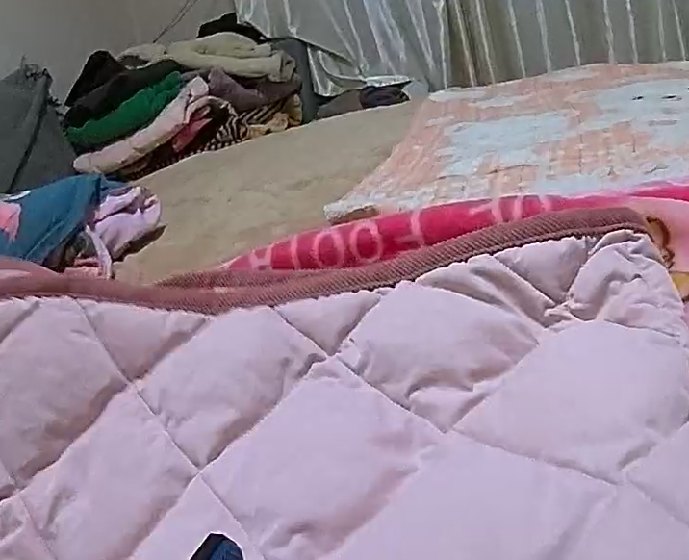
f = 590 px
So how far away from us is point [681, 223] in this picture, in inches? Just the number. 17.0
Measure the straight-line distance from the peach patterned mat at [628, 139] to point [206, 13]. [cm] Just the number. 244.6
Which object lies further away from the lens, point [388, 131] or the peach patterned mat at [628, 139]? point [388, 131]
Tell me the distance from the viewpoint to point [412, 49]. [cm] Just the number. 252.4
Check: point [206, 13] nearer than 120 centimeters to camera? no
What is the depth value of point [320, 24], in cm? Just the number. 258.6
